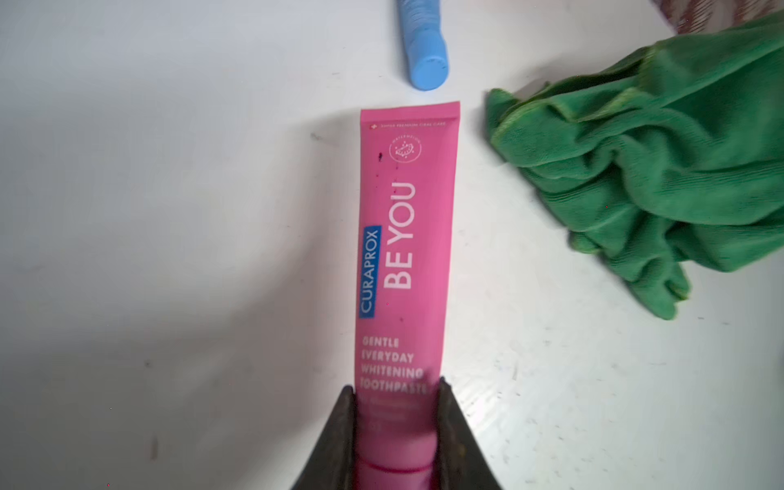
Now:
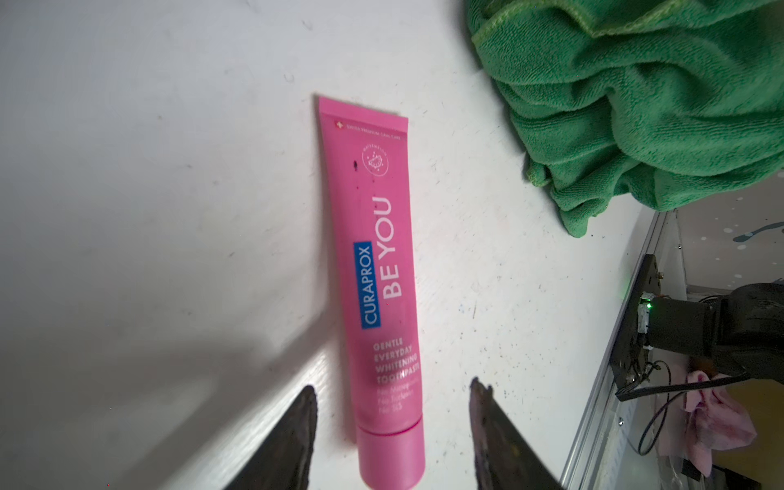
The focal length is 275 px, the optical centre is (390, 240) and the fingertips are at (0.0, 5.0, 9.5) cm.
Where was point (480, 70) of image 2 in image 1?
[505, 162]
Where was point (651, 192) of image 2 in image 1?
[703, 251]
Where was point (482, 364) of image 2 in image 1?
[531, 437]
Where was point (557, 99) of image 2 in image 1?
[573, 170]
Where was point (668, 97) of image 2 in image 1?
[664, 155]
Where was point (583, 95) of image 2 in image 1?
[594, 163]
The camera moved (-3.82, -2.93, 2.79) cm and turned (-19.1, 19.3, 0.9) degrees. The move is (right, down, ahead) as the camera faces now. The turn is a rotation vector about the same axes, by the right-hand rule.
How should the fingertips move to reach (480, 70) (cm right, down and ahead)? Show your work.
Match in image 1: (505, 162)
Lens distortion: small
Corrected for the turn = (505, 162) rotated by (19.1, -19.3, -0.9) degrees = (413, 58)
Disparity in x = 413 − 480 = -67 px
Pixels from centre = 413 − 390 = 23 px
Depth = (focal length × move right − pixels from centre × move ahead) / disparity = (275 × (-3.82) − 23 × 2.79) / (-67) = (-1050.5 − 64.17) / (-67) = -1114.67 / (-67) = 16.6 cm
Right of the camera ≈ 5.4 cm
Down from the camera ≈ -9.7 cm
From the fingertips = (right, down, depth) − fingertips = (5.4, -9.7, 16.6) − (0.0, 5.0, 9.5) = (5.4, -14.7, 7.1) cm
Would closing now pinch that exact spot? no
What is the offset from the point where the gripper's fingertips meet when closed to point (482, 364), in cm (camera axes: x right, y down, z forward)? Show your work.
Match in image 1: (531, 437)
Lens distortion: small
Corrected for the turn = (531, 437) rotated by (19.1, -19.3, -0.9) degrees = (417, 309)
Disparity in x = 417 − 482 = -65 px
Pixels from centre = 417 − 390 = 27 px
Depth = (focal length × move right − pixels from centre × move ahead) / disparity = (275 × (-3.82) − 27 × 2.79) / (-65) = (-1050.5 − 75.33) / (-65) = -1125.83 / (-65) = 17.3 cm
Right of the camera ≈ 5.8 cm
Down from the camera ≈ 7.3 cm
From the fingertips = (right, down, depth) − fingertips = (5.8, 7.3, 17.3) − (0.0, 5.0, 9.5) = (5.8, 2.3, 7.8) cm
Would closing now pinch that exact spot? no
